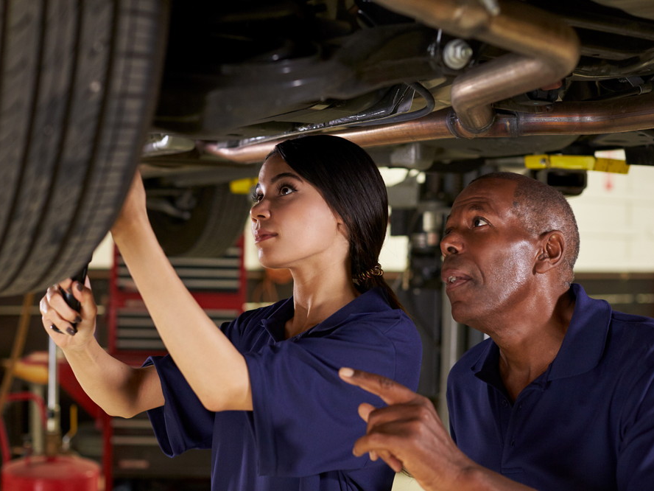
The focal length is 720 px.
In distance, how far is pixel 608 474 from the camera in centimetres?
105

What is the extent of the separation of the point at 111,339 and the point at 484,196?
244 centimetres

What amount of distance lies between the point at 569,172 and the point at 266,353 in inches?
51.3

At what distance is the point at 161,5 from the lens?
693mm

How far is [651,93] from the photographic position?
115 centimetres

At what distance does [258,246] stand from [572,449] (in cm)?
56

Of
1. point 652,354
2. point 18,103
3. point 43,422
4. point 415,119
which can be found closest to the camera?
point 18,103

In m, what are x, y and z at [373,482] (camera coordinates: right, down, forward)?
(0.07, 0.34, 1.02)

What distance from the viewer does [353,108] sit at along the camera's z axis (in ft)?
3.74

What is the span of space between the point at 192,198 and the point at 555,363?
1.73 m

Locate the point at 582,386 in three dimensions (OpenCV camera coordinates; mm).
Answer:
(391, 216, 1098)

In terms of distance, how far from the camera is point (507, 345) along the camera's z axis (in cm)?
121

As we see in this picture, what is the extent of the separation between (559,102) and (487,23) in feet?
2.02

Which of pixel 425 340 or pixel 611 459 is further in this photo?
pixel 425 340

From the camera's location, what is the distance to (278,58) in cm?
86

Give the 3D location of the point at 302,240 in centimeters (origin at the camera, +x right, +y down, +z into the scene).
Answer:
(-4, -1, 105)

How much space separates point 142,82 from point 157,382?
0.62m

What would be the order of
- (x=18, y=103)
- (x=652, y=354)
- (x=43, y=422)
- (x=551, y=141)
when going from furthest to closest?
(x=43, y=422) > (x=551, y=141) > (x=652, y=354) > (x=18, y=103)

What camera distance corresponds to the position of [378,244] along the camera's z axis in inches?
45.6

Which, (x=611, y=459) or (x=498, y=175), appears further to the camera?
(x=498, y=175)

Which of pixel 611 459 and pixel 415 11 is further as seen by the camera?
pixel 611 459

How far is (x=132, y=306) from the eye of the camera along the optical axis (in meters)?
3.30

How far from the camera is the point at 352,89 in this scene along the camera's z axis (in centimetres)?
88
